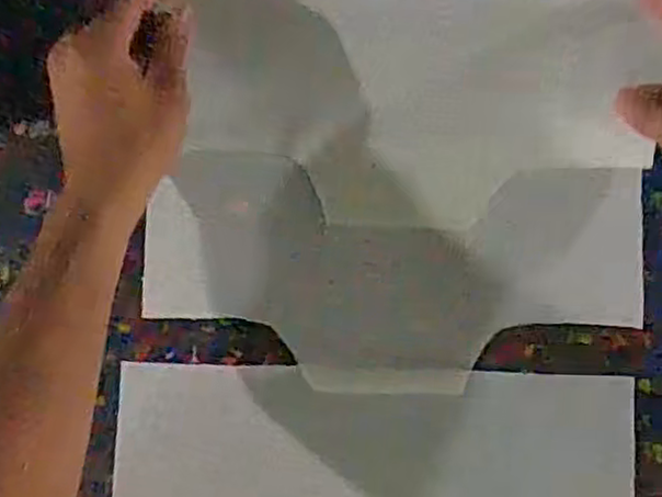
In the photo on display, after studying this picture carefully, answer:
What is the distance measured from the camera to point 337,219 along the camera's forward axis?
52.0cm

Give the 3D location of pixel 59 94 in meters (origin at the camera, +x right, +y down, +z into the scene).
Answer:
(-0.158, -0.090, 0.464)

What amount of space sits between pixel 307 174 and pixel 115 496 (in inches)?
9.53

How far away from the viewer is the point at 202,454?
50.5cm

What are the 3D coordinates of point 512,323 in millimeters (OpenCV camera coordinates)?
(118, 49, 494)

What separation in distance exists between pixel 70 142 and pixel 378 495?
29.0 centimetres

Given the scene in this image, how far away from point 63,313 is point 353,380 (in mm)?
185

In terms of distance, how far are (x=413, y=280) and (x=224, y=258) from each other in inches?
5.01

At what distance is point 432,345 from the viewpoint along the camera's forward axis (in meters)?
0.51

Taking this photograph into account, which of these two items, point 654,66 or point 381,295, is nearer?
point 654,66

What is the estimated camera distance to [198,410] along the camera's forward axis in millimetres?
509

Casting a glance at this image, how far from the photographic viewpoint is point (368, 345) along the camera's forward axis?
51.4 centimetres

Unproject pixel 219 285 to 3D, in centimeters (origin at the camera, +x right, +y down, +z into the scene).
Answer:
(-7.3, 2.5, 51.8)

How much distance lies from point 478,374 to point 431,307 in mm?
54

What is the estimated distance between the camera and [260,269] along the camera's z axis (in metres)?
0.52

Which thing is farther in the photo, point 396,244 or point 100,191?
point 396,244

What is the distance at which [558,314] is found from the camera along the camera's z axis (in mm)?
490

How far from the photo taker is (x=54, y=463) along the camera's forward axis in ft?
1.36

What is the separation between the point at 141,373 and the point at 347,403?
0.14 meters

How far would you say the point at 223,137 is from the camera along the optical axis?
512 millimetres

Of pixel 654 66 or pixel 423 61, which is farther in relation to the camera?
pixel 423 61
